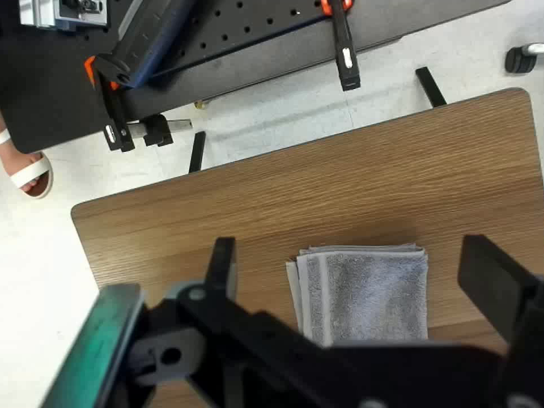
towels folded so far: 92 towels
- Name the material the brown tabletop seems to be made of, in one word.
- Wood
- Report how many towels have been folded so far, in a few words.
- 92 towels
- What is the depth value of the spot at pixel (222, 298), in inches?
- approx. 4.3 in
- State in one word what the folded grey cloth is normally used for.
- Cleaning
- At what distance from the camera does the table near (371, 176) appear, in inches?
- approx. 20.7 in
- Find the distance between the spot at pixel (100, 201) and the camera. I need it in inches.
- approx. 24.2 in
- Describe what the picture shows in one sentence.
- A robot gripper is above a brown table with a folded grey cloth on it, next to a black perforated table with clamps attached, and someone's foot in a white sandal is visible at the left.
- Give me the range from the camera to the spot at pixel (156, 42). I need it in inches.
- approx. 17.3 in
